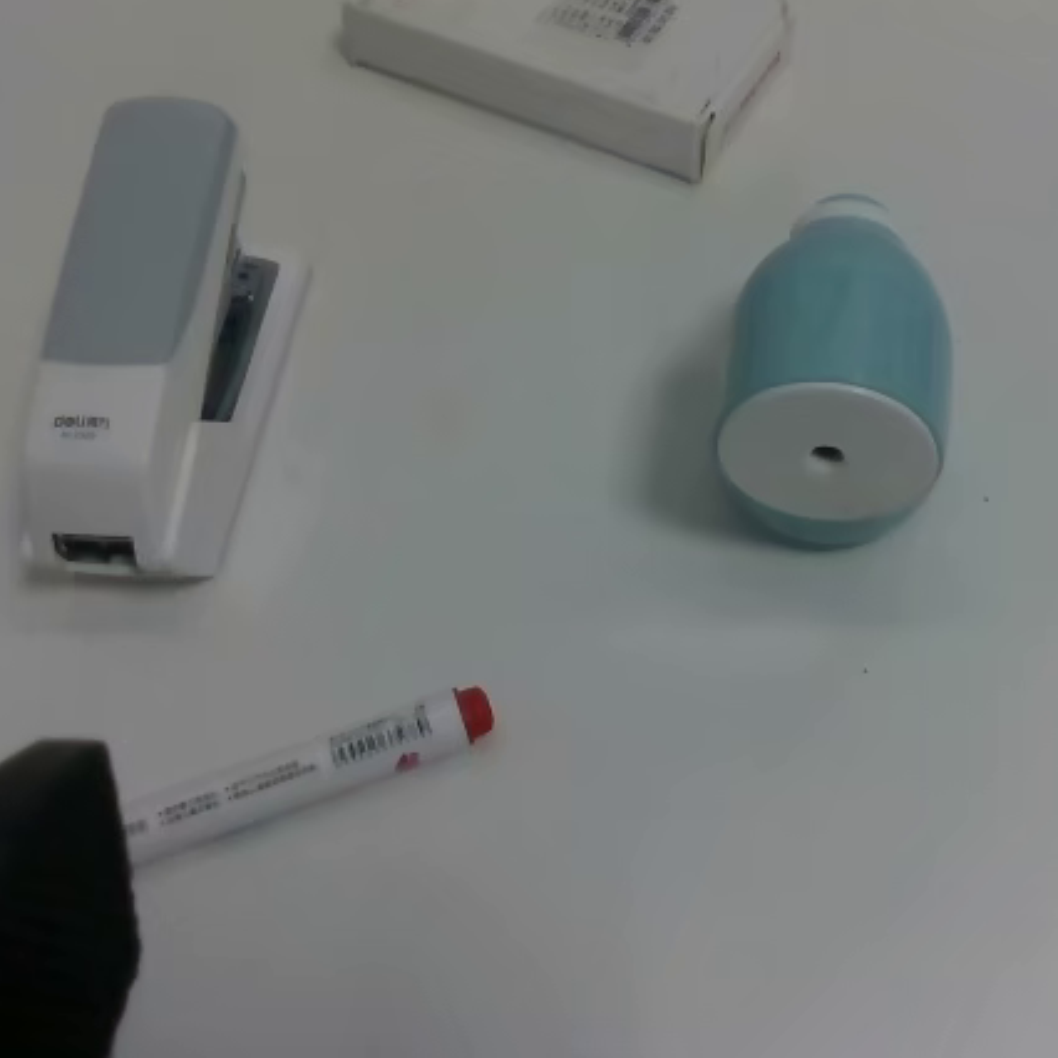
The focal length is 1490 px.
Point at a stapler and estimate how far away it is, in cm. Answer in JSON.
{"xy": [155, 341], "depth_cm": 40.3}
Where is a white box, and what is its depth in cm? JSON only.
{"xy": [572, 43], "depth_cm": 53.8}
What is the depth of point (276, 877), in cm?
38.9
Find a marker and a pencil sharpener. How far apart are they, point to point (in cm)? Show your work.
Marker: pixel (311, 766), depth ≈ 39.6 cm
Pencil sharpener: pixel (835, 378), depth ≈ 37.4 cm
Difference in the image plane ≈ 17.0 cm
Depth difference = 39.6 - 37.4 = 2.2 cm
Total distance = sqrt(difference in the image plane^2 + depth difference^2) = sqrt(17.0^2 + 2.2^2) = 17.1 cm
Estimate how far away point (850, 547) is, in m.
0.450
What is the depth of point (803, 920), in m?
0.383
